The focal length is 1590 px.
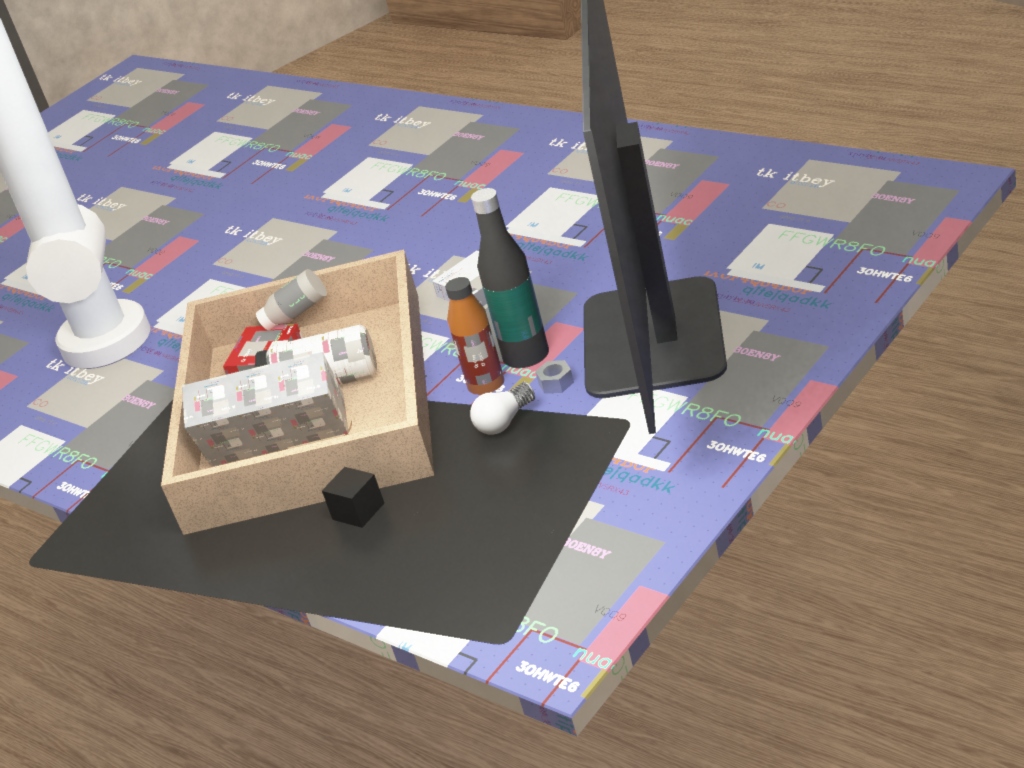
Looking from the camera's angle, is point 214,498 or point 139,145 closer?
point 214,498

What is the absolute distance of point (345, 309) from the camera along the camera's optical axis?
2142mm

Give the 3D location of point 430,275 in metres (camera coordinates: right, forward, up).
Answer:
(-0.113, 2.192, 0.150)

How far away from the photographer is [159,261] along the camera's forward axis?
240.4 centimetres

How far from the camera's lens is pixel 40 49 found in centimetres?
458.0

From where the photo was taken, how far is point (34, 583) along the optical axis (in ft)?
10.44

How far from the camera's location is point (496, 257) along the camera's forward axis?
1877 mm

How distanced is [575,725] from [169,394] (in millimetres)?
847

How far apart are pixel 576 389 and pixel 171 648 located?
1339mm

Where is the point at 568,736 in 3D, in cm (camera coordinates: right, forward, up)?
(9.1, 254.7, -56.6)

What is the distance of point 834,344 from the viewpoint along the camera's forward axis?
186.0 centimetres

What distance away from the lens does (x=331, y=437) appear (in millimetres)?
1920

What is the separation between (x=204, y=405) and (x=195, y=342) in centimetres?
22.7

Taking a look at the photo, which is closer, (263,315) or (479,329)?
(479,329)

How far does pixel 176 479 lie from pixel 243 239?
2.244 feet

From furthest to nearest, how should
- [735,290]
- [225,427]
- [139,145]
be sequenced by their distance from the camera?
[139,145] > [735,290] > [225,427]

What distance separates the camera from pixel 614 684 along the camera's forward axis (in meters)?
1.53
